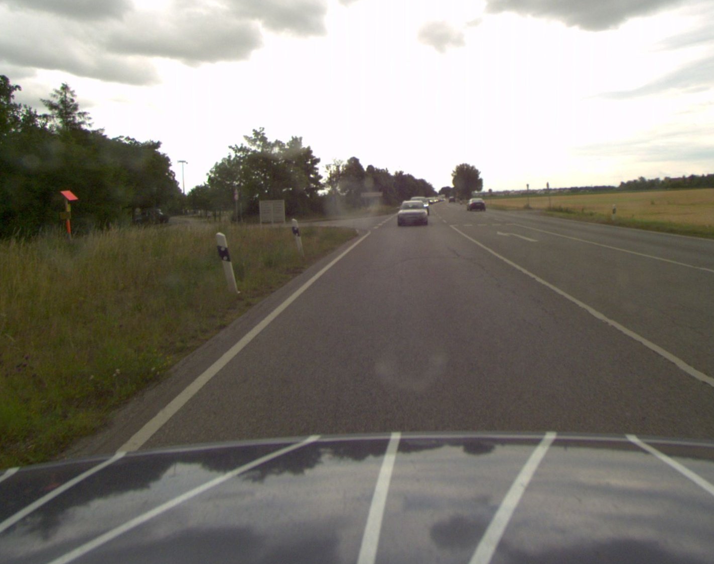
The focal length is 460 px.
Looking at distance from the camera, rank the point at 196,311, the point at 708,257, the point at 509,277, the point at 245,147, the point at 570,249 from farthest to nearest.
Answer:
the point at 245,147 > the point at 570,249 > the point at 708,257 > the point at 509,277 > the point at 196,311

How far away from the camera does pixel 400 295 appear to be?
788cm

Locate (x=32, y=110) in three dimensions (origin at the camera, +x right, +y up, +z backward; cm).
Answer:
(-3106, 1670, -4529)

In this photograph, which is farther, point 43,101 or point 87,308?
point 43,101

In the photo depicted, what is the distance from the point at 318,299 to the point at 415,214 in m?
18.9

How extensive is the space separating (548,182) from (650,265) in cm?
3255

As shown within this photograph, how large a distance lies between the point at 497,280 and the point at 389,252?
5.39 metres

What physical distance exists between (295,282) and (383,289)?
2.04 meters

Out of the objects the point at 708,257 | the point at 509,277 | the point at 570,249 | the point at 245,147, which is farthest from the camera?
the point at 245,147

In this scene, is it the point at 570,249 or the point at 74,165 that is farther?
the point at 74,165

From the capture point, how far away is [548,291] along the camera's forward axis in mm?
7817

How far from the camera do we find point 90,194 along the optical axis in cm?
2017

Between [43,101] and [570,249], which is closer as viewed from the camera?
[570,249]

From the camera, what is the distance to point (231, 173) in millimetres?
52199

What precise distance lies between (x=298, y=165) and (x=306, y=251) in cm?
3506

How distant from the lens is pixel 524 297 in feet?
24.1

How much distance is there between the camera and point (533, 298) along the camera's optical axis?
7.26m

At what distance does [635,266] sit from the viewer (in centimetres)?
998

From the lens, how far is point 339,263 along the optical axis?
12128 millimetres

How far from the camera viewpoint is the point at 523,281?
8633mm

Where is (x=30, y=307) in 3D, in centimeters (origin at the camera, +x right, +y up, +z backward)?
(-522, -33, -814)

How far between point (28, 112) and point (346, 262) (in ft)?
156

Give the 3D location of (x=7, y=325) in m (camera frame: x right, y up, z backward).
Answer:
(-4.80, -0.54, -7.05)
